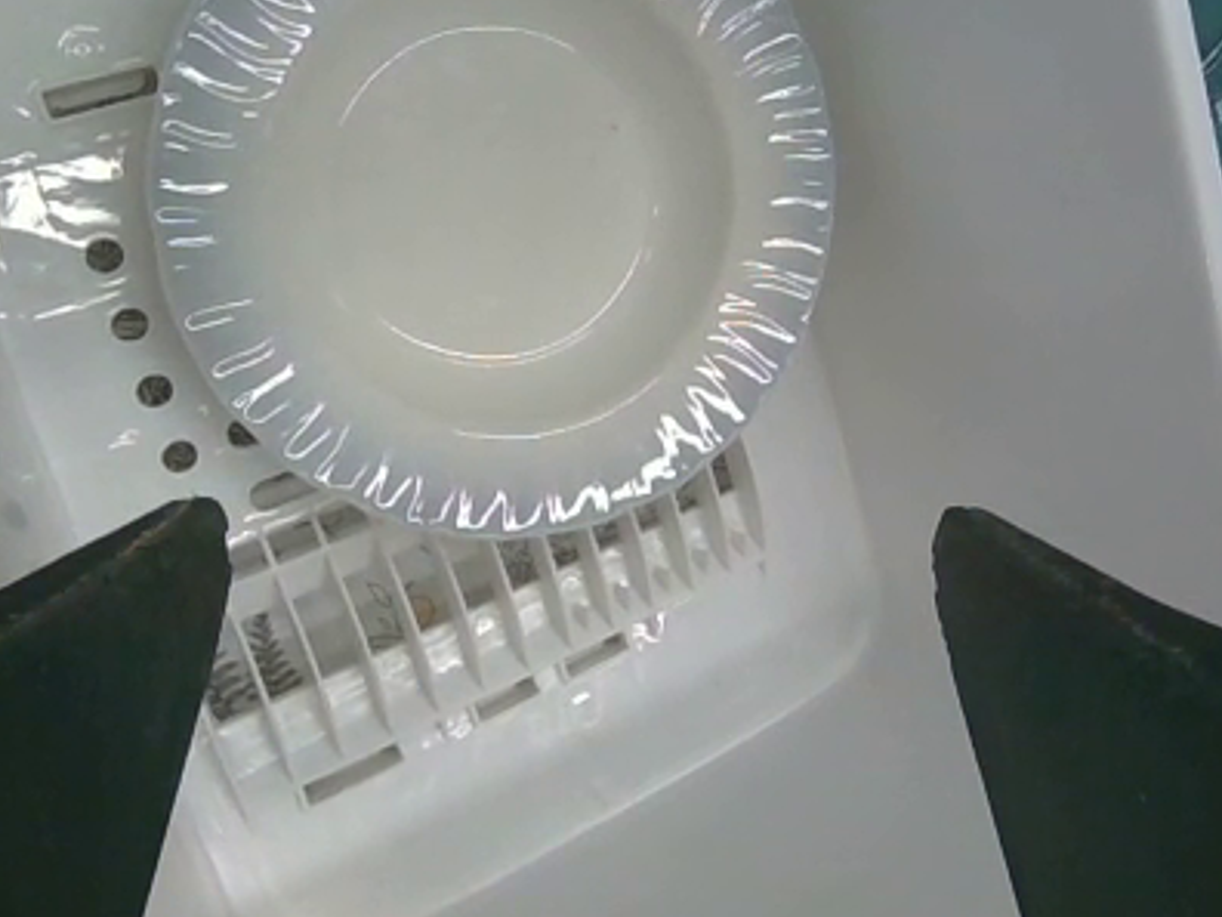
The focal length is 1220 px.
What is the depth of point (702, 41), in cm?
33.2
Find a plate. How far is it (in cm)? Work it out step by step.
Position in the image: (495, 146)
Edges: (158, 118), (825, 243)
Span in the image = √((825 - 158)² + (243 - 118)²) = 679 px
Actual span ≈ 18.1 cm
Depth = focal length × actual span / span in the image = 1220 × 18.1 / 679 = 32.5 cm
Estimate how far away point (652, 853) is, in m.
0.363
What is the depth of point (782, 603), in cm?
40.3
